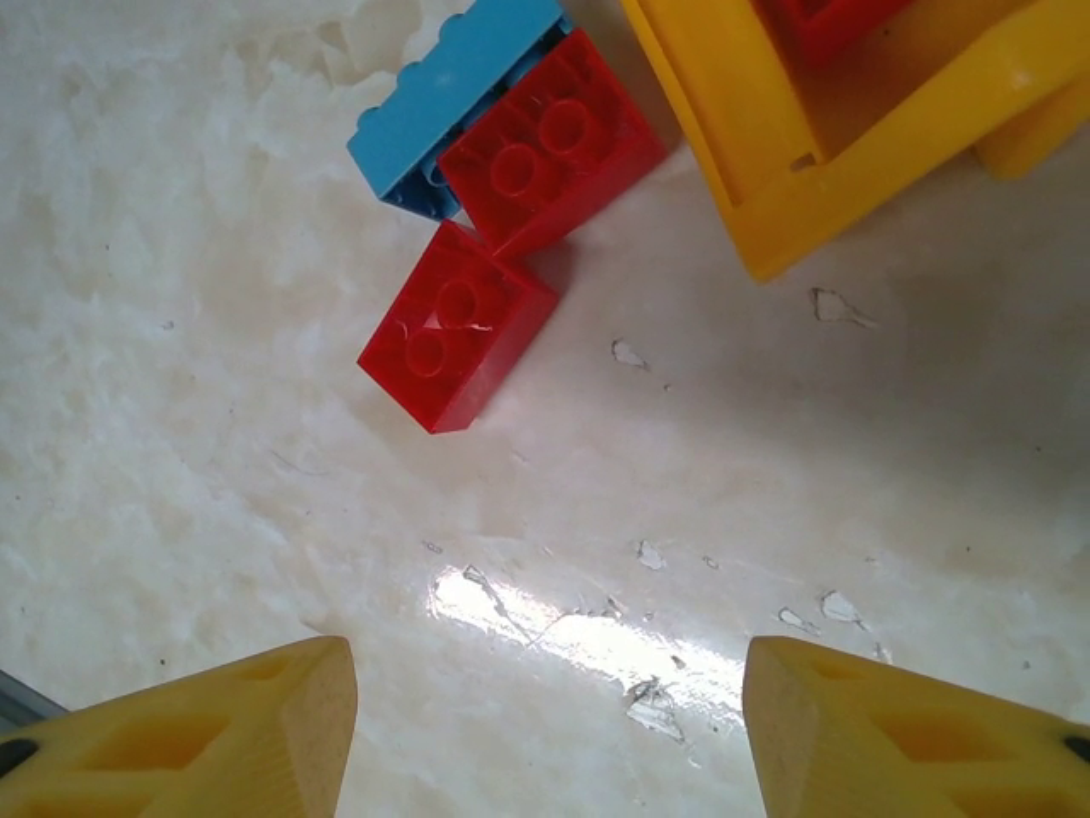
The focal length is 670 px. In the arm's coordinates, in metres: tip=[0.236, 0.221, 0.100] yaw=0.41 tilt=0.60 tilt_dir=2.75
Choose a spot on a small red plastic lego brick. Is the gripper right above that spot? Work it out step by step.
Small red plastic lego brick: pixel (467, 314)
Spot straight below the gripper: (695, 540)
Error right in the picture ≈ -0.055 m
Error up in the picture ≈ 0.059 m
Picture right, in the arm's axes = (cos(yaw), sin(yaw)) = (cos(0.41), sin(0.41)) = (0.917, 0.399)
Picture up, in the arm's axes = (-sin(yaw), cos(yaw)) = (-0.399, 0.917)
Move = error right × picture right + error up × picture up = -0.055 × (0.917, 0.399) + 0.059 × (-0.399, 0.917) = (-0.074, 0.032) m
Target = tip + move = (0.236, 0.221) + (-0.074, 0.032) = (0.162, 0.253) m
Distance to move = √((-0.074)² + 0.032²) = 0.081 m
Lined up (within 0.02 m)? 0.081 ≥ 0.02, so no
